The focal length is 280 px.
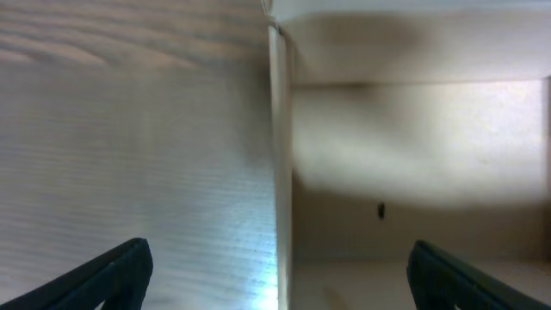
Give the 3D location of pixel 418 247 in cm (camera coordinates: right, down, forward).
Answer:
(4.6, 3.0, 9.0)

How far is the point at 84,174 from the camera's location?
0.721ft

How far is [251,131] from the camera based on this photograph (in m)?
0.211

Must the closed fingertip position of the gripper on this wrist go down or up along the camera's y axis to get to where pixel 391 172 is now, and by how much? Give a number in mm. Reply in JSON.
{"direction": "up", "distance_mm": 21}

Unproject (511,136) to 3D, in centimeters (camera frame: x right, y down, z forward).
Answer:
(16.9, -1.4, 20.0)

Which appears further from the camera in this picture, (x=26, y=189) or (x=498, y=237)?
(x=26, y=189)

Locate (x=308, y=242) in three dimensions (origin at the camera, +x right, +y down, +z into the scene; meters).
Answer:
(0.023, 0.065, 0.210)

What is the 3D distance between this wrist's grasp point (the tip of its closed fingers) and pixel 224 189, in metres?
0.125

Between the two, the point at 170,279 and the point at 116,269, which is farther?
the point at 170,279

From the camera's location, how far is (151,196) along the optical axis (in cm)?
21.7

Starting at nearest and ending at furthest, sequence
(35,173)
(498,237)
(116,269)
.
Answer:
1. (116,269)
2. (498,237)
3. (35,173)

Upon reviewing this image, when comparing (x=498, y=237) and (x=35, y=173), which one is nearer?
(x=498, y=237)

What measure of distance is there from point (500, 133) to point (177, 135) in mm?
238

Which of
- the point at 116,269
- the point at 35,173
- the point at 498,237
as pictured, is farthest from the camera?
the point at 35,173

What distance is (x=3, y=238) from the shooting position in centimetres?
22.5

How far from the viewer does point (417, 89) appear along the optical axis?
20.3 cm

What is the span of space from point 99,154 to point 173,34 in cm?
11.0

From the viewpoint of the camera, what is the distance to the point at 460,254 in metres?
0.204

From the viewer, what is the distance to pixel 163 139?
21.5cm

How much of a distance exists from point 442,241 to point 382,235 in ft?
0.143

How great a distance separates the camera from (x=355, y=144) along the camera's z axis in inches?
8.14

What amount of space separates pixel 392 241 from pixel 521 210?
95mm

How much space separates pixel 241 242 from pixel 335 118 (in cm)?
11.7

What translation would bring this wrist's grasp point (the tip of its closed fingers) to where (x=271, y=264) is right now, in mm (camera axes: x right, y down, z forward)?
(-4, 49, 117)

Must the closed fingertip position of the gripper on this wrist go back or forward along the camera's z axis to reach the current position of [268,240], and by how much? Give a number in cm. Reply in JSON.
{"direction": "forward", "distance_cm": 11.7}

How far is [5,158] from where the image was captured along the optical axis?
223 mm

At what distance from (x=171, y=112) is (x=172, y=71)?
3.2 cm
